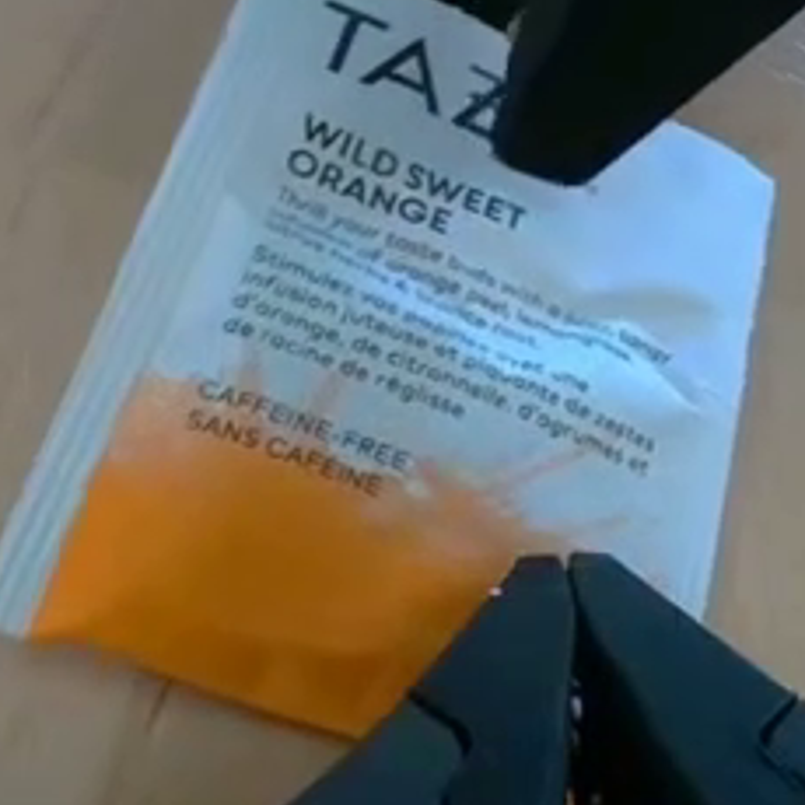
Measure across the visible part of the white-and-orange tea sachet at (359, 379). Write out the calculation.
Actual size ≈ 6.8 cm
Edges: (117, 273), (716, 536)
Apparent size = √((716 - 117)² + (536 - 273)²) = 654 px
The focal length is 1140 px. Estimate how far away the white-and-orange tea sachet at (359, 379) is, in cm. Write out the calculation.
Distance = focal length × actual size / apparent size = 1140 × 6.8 / 654 = 11.9 cm
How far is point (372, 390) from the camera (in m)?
0.117
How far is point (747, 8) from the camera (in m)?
0.106
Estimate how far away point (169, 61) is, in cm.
12.8
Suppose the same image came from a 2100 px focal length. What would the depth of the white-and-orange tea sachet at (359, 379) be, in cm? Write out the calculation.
Distance = focal length × actual size / apparent size = 2100 × 6.8 / 654 = 21.8 cm
